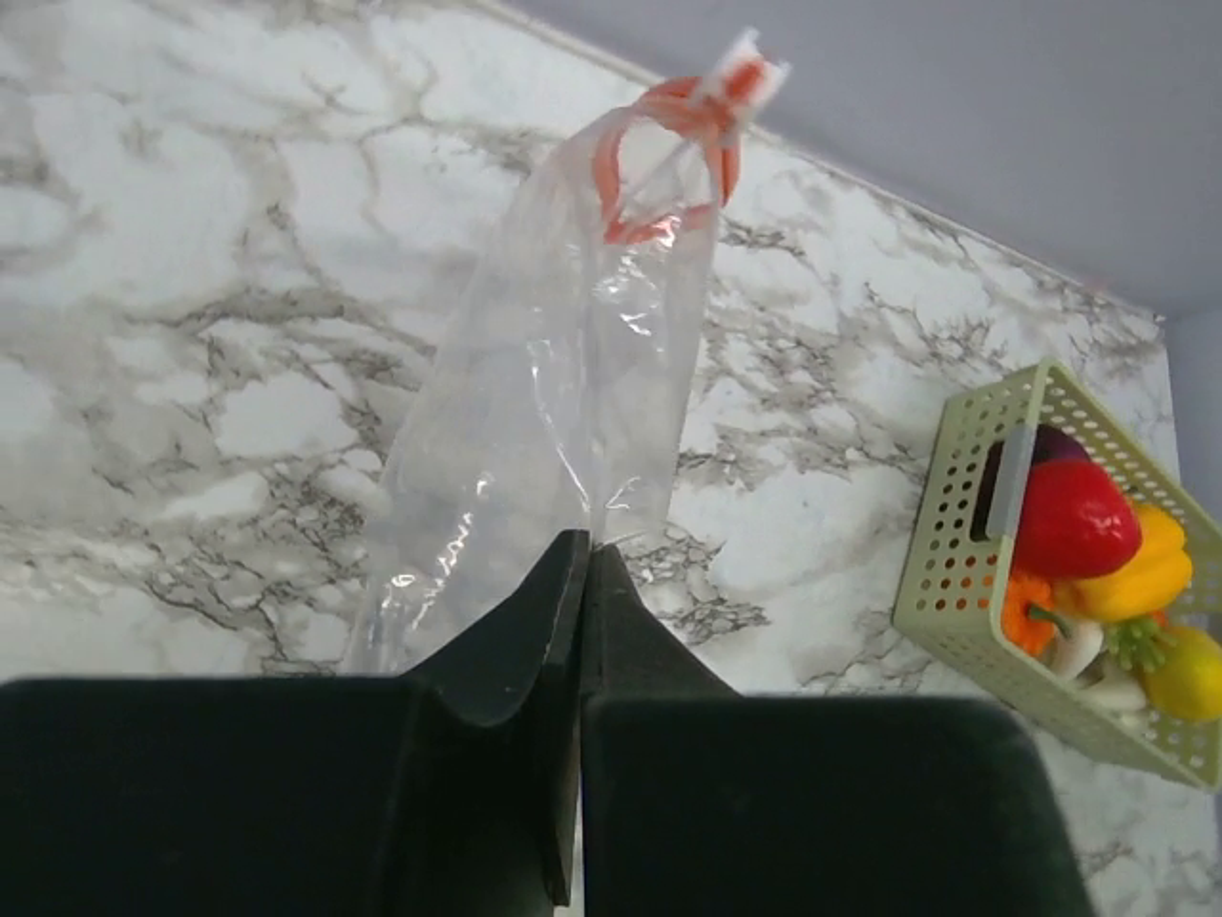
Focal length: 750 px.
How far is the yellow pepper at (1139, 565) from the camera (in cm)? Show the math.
Actual span: about 8.7 cm
Edge pixels: (1088, 618), (1179, 525)
Span in pixels = sqrt((1179 - 1088)^2 + (618 - 525)^2) = 130 px
Distance = focal length * actual span / span in pixels = 750 * 8.7 / 130 = 50.2 cm
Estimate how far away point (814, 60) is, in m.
0.468
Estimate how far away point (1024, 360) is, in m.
0.644
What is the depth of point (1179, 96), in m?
0.484
